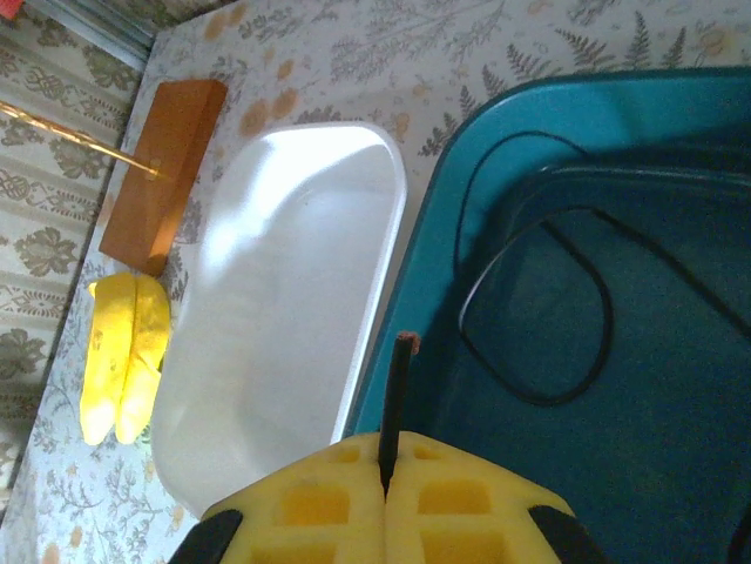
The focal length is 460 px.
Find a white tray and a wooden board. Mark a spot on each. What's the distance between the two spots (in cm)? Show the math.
White tray: at (266, 349), depth ≈ 35.2 cm
Wooden board: at (181, 120), depth ≈ 48.3 cm
Gap in the image plane ≈ 25.5 cm
Depth gap = 48.3 - 35.2 = 13.1 cm
Straight-line distance = sqrt(gap in the image plane^2 + depth gap^2) = sqrt(25.5^2 + 13.1^2) = 28.7 cm
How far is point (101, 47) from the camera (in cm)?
64.0
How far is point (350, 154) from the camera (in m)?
0.298
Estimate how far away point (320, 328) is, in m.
0.326
